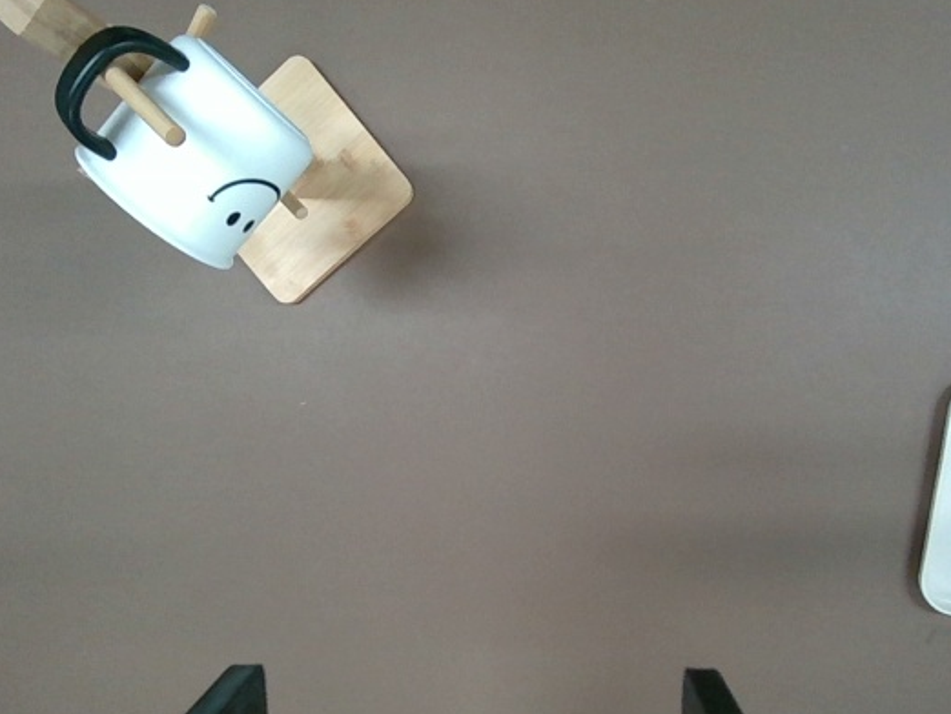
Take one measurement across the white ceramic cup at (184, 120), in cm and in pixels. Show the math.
Physical span ~ 9.0 cm
Edges: (119, 202), (229, 64)
Apparent span = sqrt((229 - 119)**2 + (202 - 64)**2) = 176 px
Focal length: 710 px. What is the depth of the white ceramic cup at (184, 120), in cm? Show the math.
Depth = focal length * physical span / apparent span = 710 * 9.0 / 176 = 36.3 cm
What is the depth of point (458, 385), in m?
0.653
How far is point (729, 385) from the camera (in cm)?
64.0
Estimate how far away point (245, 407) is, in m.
0.666
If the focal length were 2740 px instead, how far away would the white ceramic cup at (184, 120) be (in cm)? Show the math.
Depth = focal length * physical span / apparent span = 2740 * 9.0 / 176 = 140.1 cm
